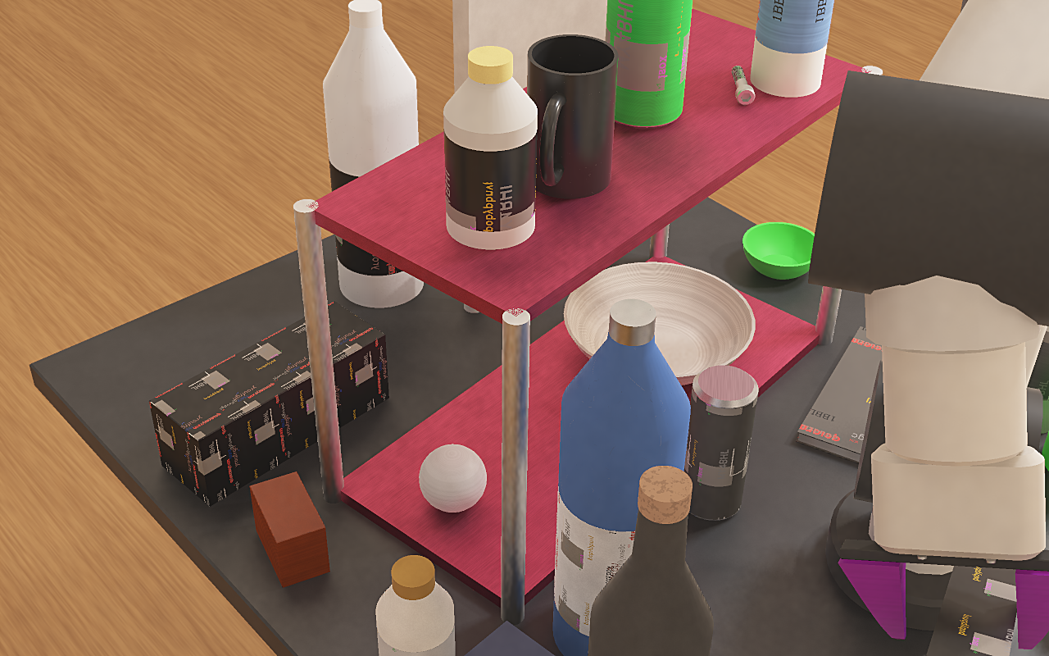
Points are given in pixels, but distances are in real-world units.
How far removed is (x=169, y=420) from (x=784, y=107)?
57.7 cm

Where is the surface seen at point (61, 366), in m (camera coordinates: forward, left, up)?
(1.335, 0.446, -0.038)

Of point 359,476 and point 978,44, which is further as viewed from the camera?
point 359,476

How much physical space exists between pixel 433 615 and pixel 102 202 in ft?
6.806

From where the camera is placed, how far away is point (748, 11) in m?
3.588

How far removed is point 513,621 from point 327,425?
0.221 meters

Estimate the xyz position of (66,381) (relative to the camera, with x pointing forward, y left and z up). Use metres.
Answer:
(1.317, 0.435, -0.051)

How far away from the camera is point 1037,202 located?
2.070 ft

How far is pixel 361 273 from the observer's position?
4.573ft

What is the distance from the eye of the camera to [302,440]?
1.238 m

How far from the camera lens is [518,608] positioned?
1.078 meters

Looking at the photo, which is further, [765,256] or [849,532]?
[765,256]

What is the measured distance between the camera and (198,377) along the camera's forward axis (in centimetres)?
120.4

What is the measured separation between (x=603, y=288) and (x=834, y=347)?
237mm

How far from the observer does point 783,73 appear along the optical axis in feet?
3.778

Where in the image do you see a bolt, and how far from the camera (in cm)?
(742, 87), 114.4 cm

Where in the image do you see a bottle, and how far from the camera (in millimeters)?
(369, 140), 1298 millimeters

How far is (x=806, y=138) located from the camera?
306.7cm

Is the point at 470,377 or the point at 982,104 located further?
the point at 470,377
